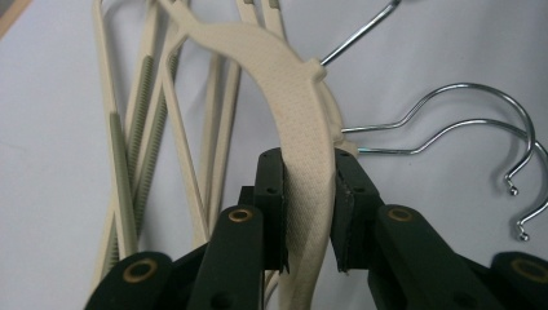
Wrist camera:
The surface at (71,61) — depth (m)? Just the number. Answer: 0.23
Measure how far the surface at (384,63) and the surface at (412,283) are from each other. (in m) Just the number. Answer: 0.12
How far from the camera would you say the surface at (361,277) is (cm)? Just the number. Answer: 12
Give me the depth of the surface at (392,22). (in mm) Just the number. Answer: 154
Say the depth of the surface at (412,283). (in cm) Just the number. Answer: 5
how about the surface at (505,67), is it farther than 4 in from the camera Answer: Yes.
